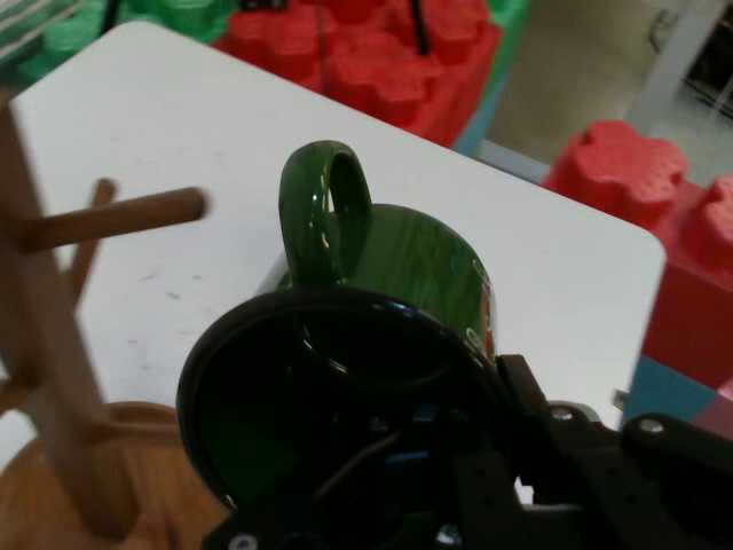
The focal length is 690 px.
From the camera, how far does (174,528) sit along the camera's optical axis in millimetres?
411

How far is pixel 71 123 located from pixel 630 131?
621 millimetres

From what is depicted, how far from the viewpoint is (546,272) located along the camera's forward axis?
603mm

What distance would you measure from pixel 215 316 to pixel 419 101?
1.412ft

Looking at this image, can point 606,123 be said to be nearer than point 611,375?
No

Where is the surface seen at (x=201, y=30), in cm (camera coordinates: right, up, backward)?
(-21.5, 31.7, -90.5)

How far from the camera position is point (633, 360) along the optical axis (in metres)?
0.555

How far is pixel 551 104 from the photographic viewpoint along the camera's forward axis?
168.4 centimetres

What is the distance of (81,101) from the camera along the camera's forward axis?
26.30 inches

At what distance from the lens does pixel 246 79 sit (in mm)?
722

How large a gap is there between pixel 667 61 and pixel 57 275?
3.316 ft

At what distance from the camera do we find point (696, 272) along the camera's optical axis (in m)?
0.752

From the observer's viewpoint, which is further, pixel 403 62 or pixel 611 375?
pixel 403 62

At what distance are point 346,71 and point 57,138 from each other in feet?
1.162

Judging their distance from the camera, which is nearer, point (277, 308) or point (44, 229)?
point (277, 308)

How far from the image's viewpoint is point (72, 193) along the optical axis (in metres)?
0.591

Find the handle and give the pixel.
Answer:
(326,212)

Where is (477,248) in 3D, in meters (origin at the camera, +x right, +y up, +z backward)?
(0.097, 0.023, -0.611)
